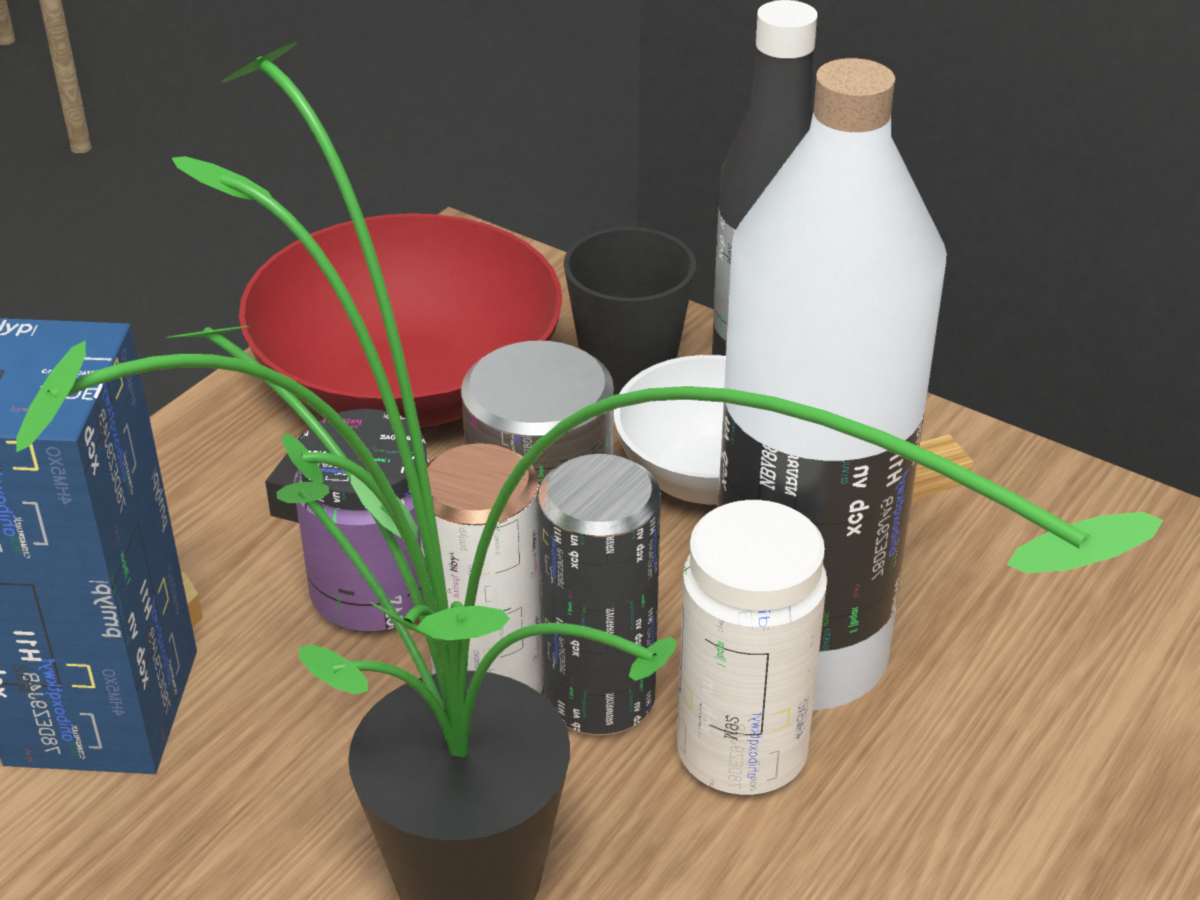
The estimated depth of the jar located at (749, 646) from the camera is 30 inches.
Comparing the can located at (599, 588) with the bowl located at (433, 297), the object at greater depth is the bowl.
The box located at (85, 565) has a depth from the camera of 29 inches.
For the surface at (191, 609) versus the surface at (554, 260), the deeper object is the surface at (554, 260).
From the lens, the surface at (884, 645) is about 34 inches away.
